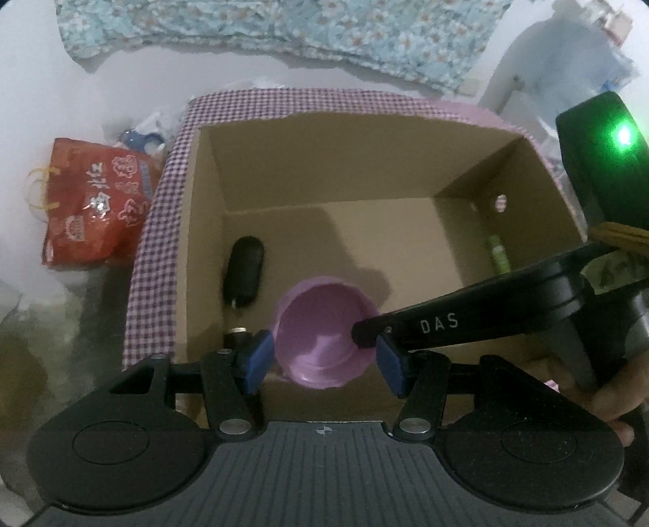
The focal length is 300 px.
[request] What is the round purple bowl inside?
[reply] An open cardboard box
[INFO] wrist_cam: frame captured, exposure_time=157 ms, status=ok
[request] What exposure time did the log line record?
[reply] 157 ms
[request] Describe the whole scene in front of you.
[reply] Your black gripper is over an open cardboard box with a purple bowl, a small black object and a small greenish item inside. Purple checked cloth surrounds the box, with a red bag to its left and a blue floral cloth beyond it. At the right, a hand is near a black device with a glowing green light and the letters DAS on its arm.
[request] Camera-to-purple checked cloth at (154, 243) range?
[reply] I'd estimate 0.266 m.
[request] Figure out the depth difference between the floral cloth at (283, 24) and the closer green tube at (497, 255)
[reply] The floral cloth at (283, 24) sits 0.307 m further back.
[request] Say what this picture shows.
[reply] A black gripper with blue-tipped fingers reaches over an open cardboard box holding a purple bowl and a small black object.
